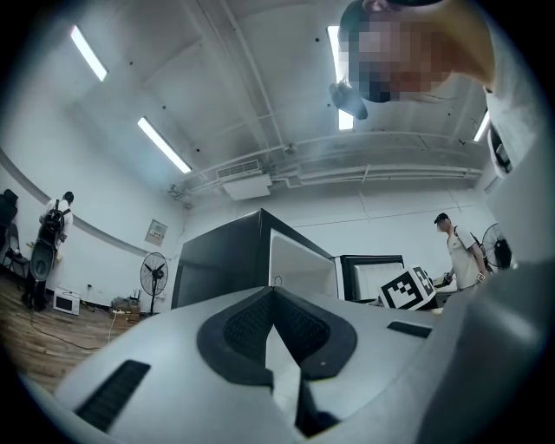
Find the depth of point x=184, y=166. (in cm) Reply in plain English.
Seen from the camera, point x=184, y=166 lies at a depth of 193.3 centimeters.
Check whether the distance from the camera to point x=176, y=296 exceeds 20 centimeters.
yes
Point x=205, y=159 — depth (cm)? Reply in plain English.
Point x=205, y=159 has a depth from the camera of 254.6 centimeters.
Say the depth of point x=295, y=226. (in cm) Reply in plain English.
Looking through the camera, point x=295, y=226 is about 247.3 centimeters away.
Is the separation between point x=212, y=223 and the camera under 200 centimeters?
no
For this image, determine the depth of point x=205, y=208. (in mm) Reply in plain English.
In camera coordinates, point x=205, y=208 has a depth of 3446 millimeters.
